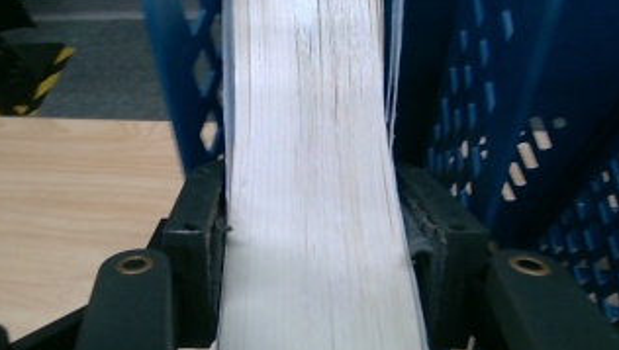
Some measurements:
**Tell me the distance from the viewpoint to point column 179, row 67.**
4.3 in

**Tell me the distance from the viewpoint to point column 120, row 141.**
16.3 in

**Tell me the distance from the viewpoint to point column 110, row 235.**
14.0 in

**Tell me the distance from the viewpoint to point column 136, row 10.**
59.6 in

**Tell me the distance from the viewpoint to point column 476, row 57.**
5.5 in

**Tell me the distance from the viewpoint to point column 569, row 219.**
9.9 in

